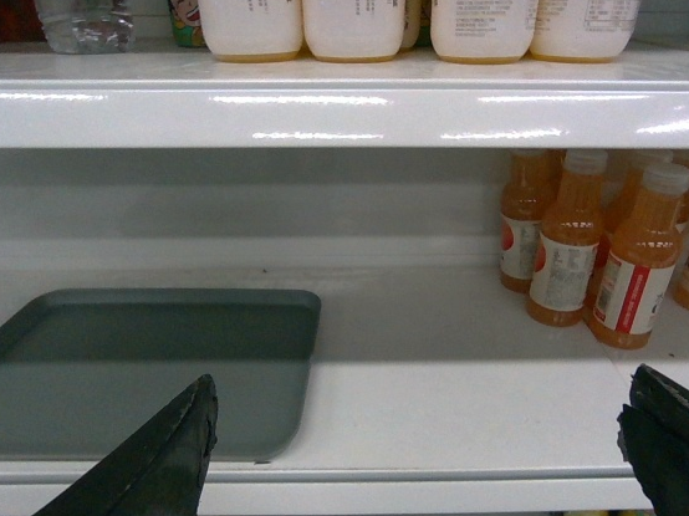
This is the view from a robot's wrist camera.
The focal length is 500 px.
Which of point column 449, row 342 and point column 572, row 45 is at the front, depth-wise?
That would be point column 572, row 45.
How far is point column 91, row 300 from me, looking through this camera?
About 61.9 centimeters from the camera.
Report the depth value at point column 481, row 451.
40.1 centimeters from the camera.
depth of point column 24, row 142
Roughly 25.1 centimeters from the viewpoint.
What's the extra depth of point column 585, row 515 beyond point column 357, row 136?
That's about 34.7 centimeters.
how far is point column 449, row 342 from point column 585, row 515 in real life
I get 30.3 centimeters.
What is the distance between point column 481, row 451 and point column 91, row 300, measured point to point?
Estimated: 48.5 centimeters.
